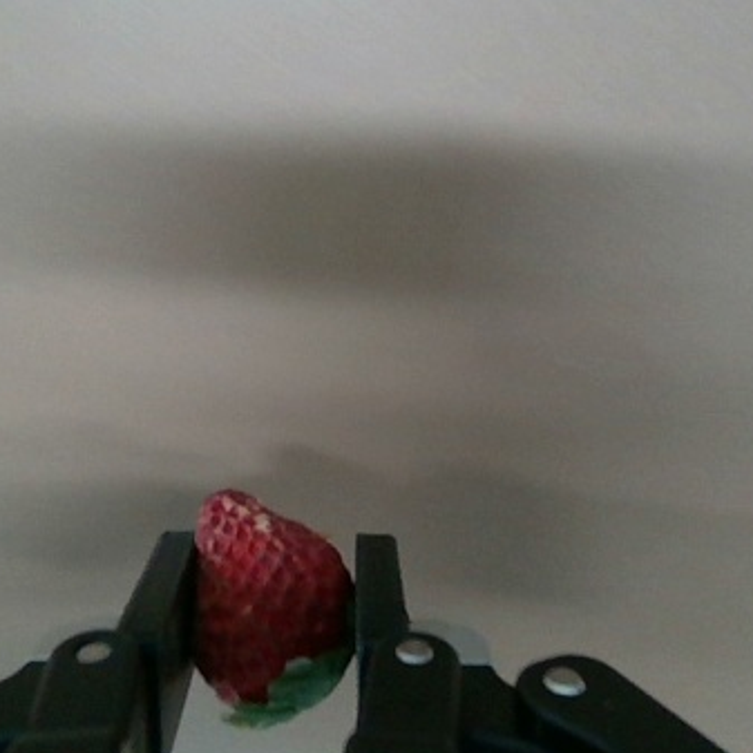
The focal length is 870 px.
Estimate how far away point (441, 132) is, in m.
0.173
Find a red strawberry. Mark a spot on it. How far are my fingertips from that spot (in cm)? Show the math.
Where the fingertips would meet: at (274, 585), depth ≈ 16.4 cm
Red strawberry: at (258, 586), depth ≈ 14.0 cm
Forward = object depth - fingertip depth = 14.0 - 16.4 = -2.4 cm
Right of the fingertips ≈ -0.1 cm
Down from the fingertips ≈ -0.9 cm
Total distance = √(forward² + right² + down²) = √((-2.4)² + (-0.1)² + (-0.9)²) = 2.6 cm
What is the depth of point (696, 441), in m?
0.188
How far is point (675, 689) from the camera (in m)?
0.204
